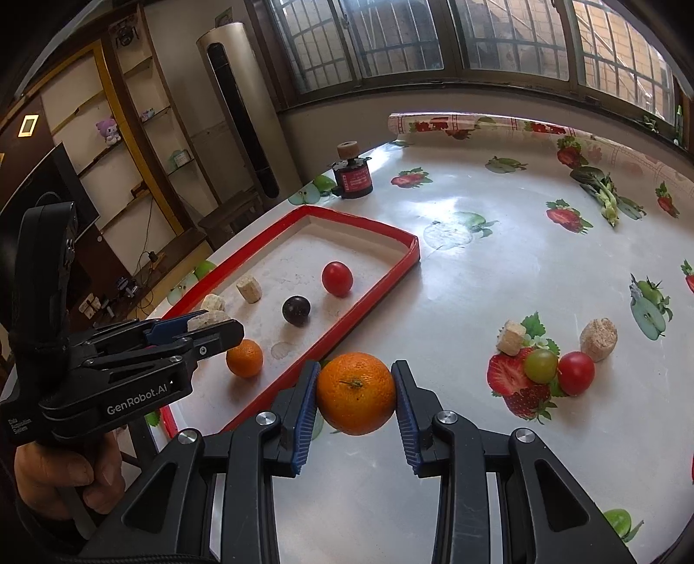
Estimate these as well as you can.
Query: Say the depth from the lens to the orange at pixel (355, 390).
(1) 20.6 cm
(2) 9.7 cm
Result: 2
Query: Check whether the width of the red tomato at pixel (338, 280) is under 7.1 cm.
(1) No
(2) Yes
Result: 2
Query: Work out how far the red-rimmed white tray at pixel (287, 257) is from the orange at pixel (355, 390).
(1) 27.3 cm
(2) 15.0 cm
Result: 1
